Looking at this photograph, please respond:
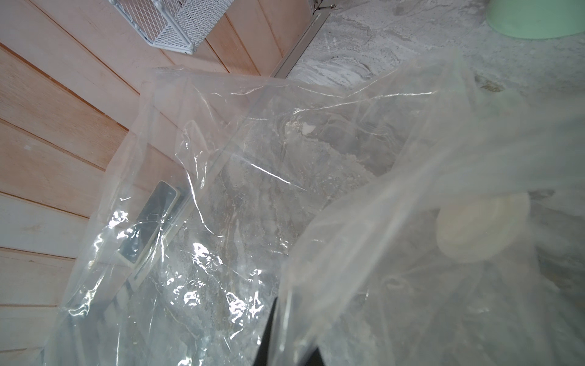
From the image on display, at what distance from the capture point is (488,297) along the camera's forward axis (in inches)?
5.56

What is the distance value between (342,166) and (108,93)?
32.4cm

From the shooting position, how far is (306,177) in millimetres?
241

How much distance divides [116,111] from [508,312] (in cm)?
45.7

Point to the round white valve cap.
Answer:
(481, 227)

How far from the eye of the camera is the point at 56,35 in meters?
0.229

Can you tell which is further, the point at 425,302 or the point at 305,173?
the point at 305,173

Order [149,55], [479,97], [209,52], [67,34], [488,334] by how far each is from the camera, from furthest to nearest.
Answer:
[209,52] > [149,55] > [67,34] > [479,97] > [488,334]

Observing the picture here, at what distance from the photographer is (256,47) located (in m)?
0.379

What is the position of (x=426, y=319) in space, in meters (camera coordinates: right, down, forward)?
(0.102, 0.090, 0.150)

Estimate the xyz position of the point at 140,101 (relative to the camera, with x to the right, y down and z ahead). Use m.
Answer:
(-0.220, -0.121, 0.309)

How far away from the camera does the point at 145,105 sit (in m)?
0.315

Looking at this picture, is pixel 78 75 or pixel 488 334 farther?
pixel 78 75

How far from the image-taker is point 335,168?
0.754 feet

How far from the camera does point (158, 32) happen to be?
26.6 cm

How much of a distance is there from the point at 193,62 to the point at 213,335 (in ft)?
1.176

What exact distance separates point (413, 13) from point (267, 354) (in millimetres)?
378

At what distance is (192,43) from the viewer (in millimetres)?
205
